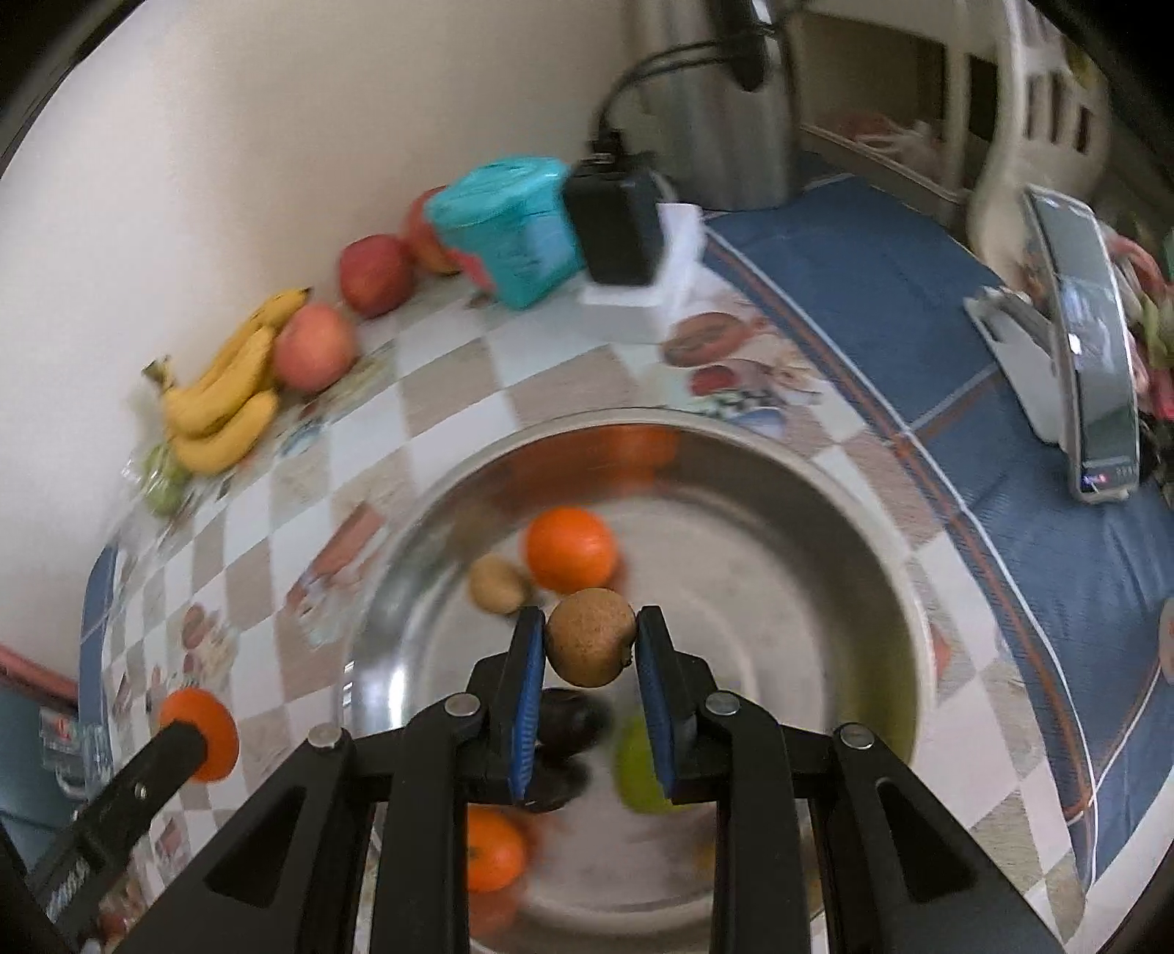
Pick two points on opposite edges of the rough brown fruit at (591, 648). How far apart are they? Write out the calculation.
Actual span ≈ 2.6 cm
Edge pixels: (591, 588), (591, 687)
Span in pixels = 687 - 588 = 99 px
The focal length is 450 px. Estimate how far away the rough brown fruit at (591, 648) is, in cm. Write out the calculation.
Depth = focal length × actual span / span in pixels = 450 × 2.6 / 99 = 11.8 cm
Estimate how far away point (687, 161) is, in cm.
26.8
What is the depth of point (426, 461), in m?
0.25
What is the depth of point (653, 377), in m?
0.23
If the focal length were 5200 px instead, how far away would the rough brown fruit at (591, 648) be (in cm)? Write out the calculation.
Depth = focal length × actual span / span in pixels = 5200 × 2.6 / 99 = 136.6 cm
